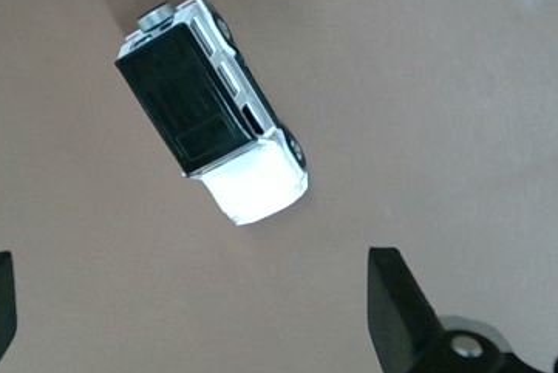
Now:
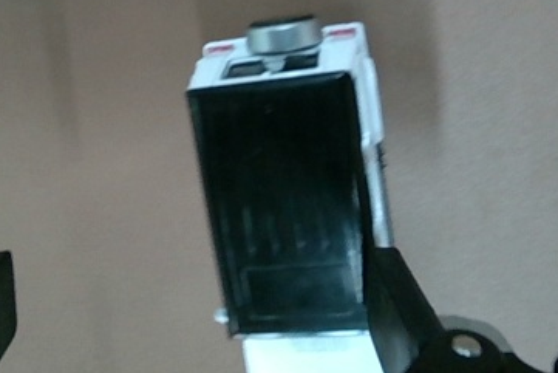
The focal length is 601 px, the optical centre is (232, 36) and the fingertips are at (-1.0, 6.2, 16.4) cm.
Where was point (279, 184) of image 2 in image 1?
[175, 89]
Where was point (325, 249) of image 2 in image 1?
[209, 111]
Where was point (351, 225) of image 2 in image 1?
[216, 93]
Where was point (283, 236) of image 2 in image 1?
[187, 113]
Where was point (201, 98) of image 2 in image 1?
[122, 62]
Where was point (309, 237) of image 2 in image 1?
[200, 108]
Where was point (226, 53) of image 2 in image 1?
[132, 39]
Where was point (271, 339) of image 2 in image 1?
[210, 170]
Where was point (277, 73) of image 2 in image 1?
[154, 36]
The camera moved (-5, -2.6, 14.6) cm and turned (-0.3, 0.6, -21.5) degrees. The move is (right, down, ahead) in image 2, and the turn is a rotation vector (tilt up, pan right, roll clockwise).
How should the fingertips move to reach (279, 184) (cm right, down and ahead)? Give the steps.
Match in image 1: (175, 89)
Lens distortion: small
Corrected for the turn = (175, 89) rotated by (0.3, -0.6, 21.5) degrees = (154, 60)
Parallax in x = 154 - 279 = -125 px
Pixels from centre = 154 - 232 = -78 px
Depth = (focal length × move right - pixels from centre × move ahead) / parallax = (601 × (-5) - (-78) × 14.6) / (-125) = (-3005 - (-1138.8)) / (-125) = -1866.2 / (-125) = 14.9 cm
Right of the camera = (x - centre x) × depth / focal length = (279 - 232) × 14.9 / 601 = 1.2 cm
Down from the camera = (y - centre y) × depth / focal length = (184 - 36) × 14.9 / 601 = 3.7 cm
Offset = (right, down, depth) - fingertips = (1.2, 3.7, 14.9) - (-1.0, 6.2, 16.4) = (2.2, -2.5, -1.5) cm
Between the fingers? no
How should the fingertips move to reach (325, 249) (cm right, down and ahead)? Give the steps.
Match in image 1: (209, 111)
Lens distortion: small
Corrected for the turn = (209, 111) rotated by (0.3, -0.6, 21.5) degrees = (178, 93)
Parallax in y = 93 - 249 = -156 px
Pixels from centre = 93 - 36 = 57 px
Depth = (focal length × move down - pixels from centre × move ahead) / parallax = (601 × (-2.6) - 57 × 14.6) / (-156) = (-1562.6 - 832.2) / (-156) = -2394.8 / (-156) = 15.4 cm
Right of the camera = (x - centre x) × depth / focal length = (325 - 232) × 15.4 / 601 = 2.4 cm
Down from the camera = (y - centre y) × depth / focal length = (249 - 36) × 15.4 / 601 = 5.5 cm
Offset = (right, down, depth) - fingertips = (2.4, 5.5, 15.4) - (-1.0, 6.2, 16.4) = (3.4, -0.7, -1.0) cm
Between the fingers? maybe
